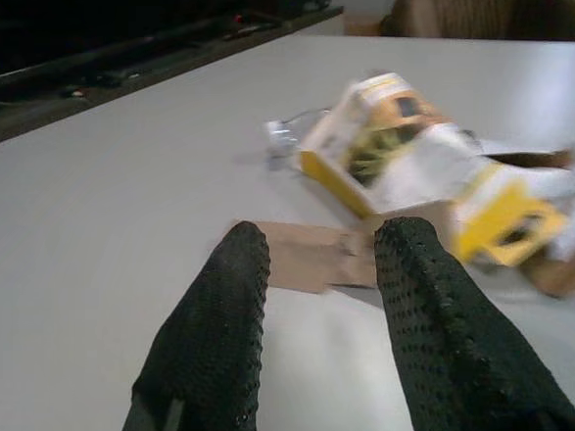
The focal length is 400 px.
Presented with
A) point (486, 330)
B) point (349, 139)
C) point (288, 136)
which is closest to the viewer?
point (486, 330)

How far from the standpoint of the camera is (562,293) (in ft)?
0.78

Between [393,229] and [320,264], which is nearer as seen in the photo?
[393,229]

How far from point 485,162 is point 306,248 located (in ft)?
0.41

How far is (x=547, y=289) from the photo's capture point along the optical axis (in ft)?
0.79

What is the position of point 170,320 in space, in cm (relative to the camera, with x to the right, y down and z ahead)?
(-1.9, 1.7, 6.7)

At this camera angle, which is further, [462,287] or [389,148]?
[389,148]

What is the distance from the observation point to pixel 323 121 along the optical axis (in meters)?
0.34

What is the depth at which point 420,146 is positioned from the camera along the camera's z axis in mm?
267

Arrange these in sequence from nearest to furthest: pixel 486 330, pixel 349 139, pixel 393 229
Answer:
pixel 486 330
pixel 393 229
pixel 349 139

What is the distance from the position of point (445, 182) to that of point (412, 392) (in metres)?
0.20

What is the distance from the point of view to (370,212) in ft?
0.95

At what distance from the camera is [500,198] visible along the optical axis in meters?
0.23

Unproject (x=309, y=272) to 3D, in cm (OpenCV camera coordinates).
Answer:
(1.5, 3.9, 27.3)

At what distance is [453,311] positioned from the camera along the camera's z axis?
6.3 cm

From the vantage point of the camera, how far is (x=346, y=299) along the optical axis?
10.22 inches

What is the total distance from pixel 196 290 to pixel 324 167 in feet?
0.89

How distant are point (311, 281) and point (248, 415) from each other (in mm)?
204

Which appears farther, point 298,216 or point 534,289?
point 298,216

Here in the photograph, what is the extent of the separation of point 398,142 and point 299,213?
4.07 inches

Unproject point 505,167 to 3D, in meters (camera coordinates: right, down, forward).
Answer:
(0.126, -0.028, 0.230)

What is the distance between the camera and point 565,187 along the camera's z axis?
22.6 cm

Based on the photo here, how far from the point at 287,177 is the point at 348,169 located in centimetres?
8.8
